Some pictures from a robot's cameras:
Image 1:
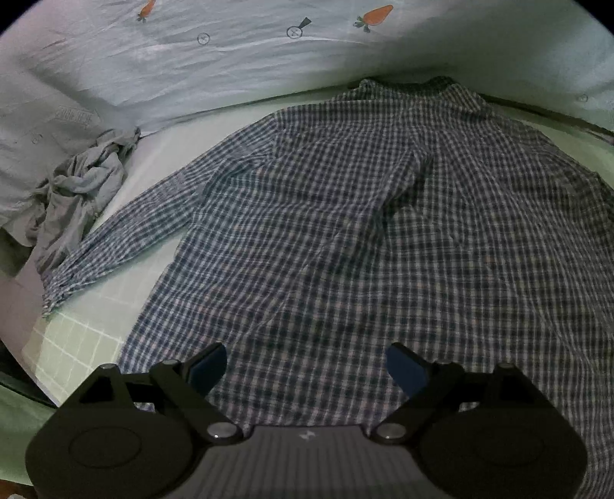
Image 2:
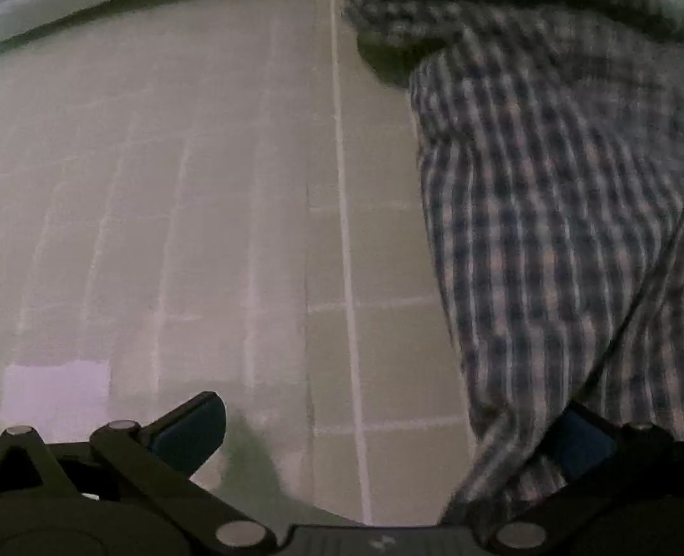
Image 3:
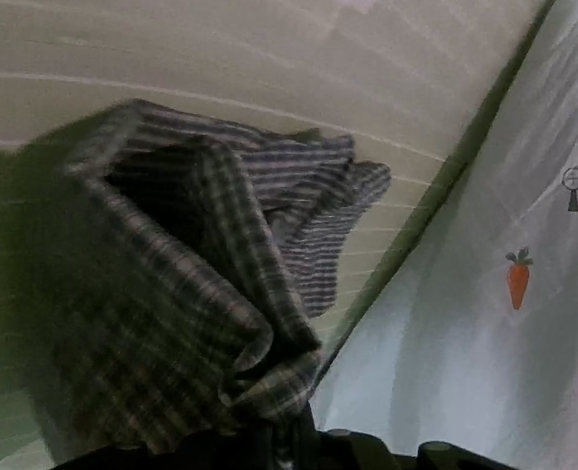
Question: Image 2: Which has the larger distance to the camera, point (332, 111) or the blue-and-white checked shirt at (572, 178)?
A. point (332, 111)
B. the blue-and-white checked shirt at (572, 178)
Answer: A.

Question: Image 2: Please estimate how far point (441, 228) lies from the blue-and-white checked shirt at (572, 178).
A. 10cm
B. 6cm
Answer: B.

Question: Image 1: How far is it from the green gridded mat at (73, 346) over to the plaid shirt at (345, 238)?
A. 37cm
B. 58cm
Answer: A.

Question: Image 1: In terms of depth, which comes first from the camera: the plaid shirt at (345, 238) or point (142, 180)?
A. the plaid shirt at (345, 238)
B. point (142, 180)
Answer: A.

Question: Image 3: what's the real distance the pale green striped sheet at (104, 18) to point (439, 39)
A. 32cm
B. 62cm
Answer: A.

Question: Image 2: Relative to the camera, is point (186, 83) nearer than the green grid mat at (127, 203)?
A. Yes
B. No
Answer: B.

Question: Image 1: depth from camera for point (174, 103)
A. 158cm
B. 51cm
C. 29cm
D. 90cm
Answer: B.

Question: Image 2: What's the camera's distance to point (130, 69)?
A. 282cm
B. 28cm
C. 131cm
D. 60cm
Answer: B.

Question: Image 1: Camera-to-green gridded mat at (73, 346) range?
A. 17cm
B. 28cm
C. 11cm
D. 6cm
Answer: B.

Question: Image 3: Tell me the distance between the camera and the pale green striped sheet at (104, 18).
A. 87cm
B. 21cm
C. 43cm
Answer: B.

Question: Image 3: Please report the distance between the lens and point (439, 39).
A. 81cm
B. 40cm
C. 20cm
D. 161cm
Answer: B.

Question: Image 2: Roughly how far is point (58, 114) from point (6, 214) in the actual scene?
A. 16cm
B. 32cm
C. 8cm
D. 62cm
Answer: C.

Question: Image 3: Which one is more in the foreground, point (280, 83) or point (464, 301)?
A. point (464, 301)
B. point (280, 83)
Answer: B.

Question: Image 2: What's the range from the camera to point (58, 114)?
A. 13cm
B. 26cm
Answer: B.

